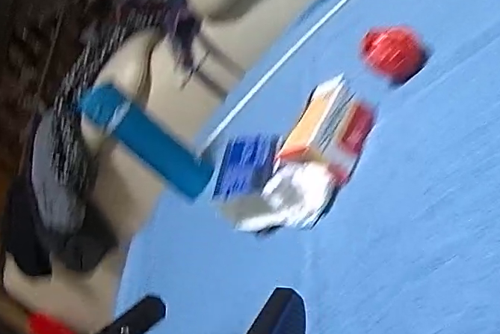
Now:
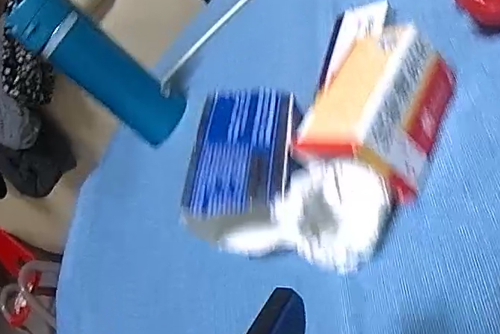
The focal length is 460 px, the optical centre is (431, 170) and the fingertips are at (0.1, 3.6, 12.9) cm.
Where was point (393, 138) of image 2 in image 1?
[330, 146]
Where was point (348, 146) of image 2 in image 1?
[302, 150]
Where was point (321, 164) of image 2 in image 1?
[292, 165]
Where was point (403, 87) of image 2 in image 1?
[336, 117]
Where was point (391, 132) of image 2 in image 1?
[329, 142]
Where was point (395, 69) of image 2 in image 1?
[331, 106]
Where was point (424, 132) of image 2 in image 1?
[352, 143]
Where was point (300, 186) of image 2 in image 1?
[280, 177]
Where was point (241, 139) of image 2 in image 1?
[248, 161]
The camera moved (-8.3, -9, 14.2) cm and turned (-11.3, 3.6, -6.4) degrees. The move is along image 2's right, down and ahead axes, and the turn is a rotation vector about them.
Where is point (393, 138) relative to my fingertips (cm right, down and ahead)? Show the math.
In image 1: (330, 146)
Lens distortion: small
With the camera's turn undone = (330, 146) rotated by (11.3, -3.6, 6.4) degrees = (304, 38)
Shift in y = 38 - 138 = -100 px
Pixels from centre = 38 - 170 = -132 px
Depth = (focal length * move down - pixels from centre * move ahead) / shift = (460 * (-9) - (-132) * 14.2) / (-100) = (-4140 - (-1874.4)) / (-100) = -2265.6 / (-100) = 22.7 cm
Right of the camera = (x - centre x) * depth / focal length = (393 - 431) * 22.7 / 460 = -1.9 cm
Down from the camera = (y - centre y) * depth / focal length = (138 - 170) * 22.7 / 460 = -1.6 cm
From the fingertips = (right, down, depth) - fingertips = (-1.9, -1.6, 22.7) - (0.1, 3.6, 12.9) = (-2.0, -5.2, 9.8) cm
Between the fingers? no
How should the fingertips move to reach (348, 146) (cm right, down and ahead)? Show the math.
In image 1: (302, 150)
Lens distortion: small
With the camera's turn undone = (302, 150) rotated by (11.3, -3.6, 6.4) degrees = (274, 39)
Shift in y = 39 - 146 = -107 px
Pixels from centre = 39 - 170 = -131 px
Depth = (focal length * move down - pixels from centre * move ahead) / shift = (460 * (-9) - (-131) * 14.2) / (-107) = (-4140 - (-1860.2)) / (-107) = -2279.8 / (-107) = 21.3 cm
Right of the camera = (x - centre x) * depth / focal length = (348 - 431) * 21.3 / 460 = -3.8 cm
Down from the camera = (y - centre y) * depth / focal length = (146 - 170) * 21.3 / 460 = -1.1 cm
From the fingertips = (right, down, depth) - fingertips = (-3.8, -1.1, 21.3) - (0.1, 3.6, 12.9) = (-3.9, -4.7, 8.4) cm
Between the fingers? no
